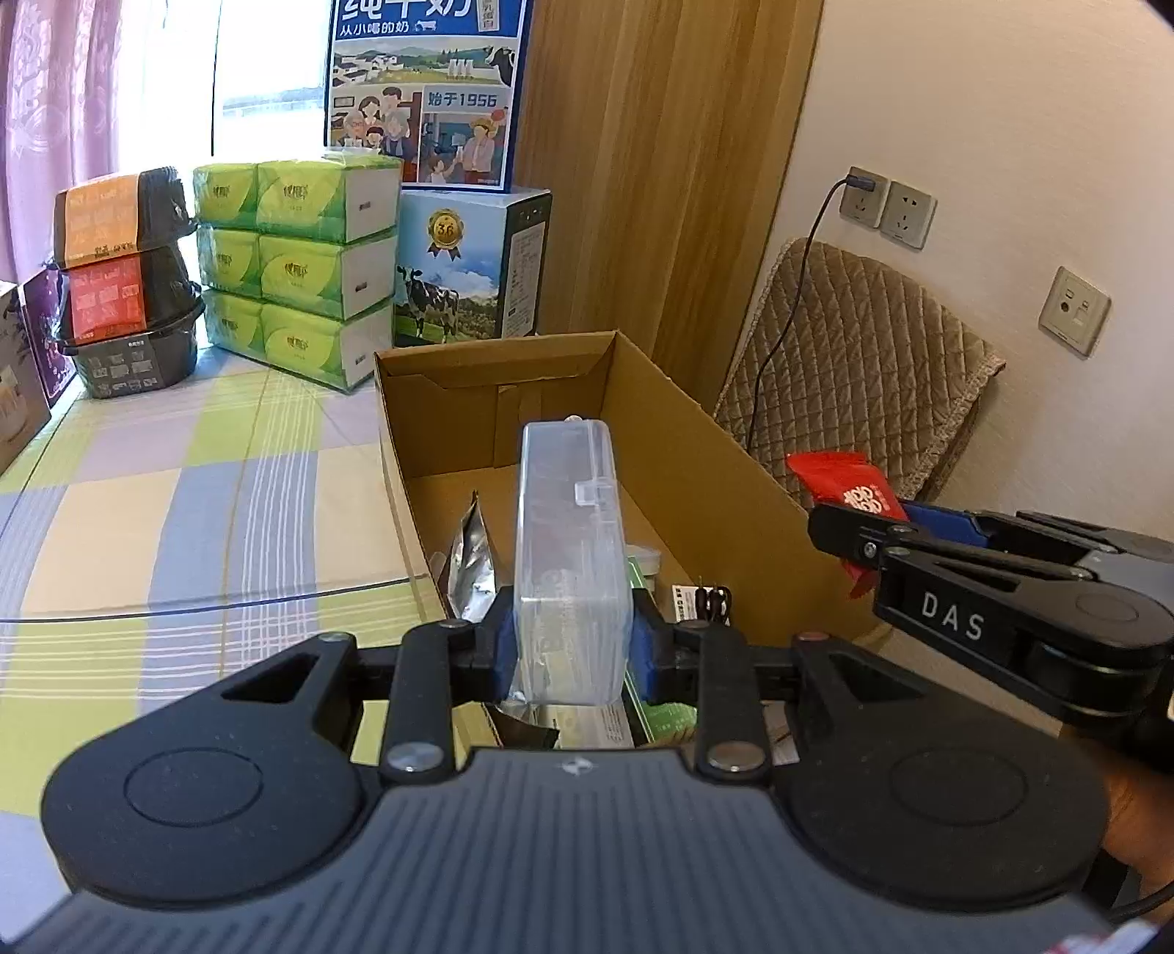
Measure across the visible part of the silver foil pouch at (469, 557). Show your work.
Physical size ≈ 2.7 cm
Opposite edges: (447, 557), (492, 557)
Size in the image = 492 - 447 = 45 px
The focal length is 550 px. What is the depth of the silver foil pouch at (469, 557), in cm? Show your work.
Distance = focal length * physical size / size in the image = 550 * 2.7 / 45 = 33.0 cm
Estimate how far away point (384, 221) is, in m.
0.516
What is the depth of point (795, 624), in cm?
32.8
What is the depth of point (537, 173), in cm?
68.3
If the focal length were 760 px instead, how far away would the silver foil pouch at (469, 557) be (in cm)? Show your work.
Distance = focal length * physical size / size in the image = 760 * 2.7 / 45 = 45.6 cm
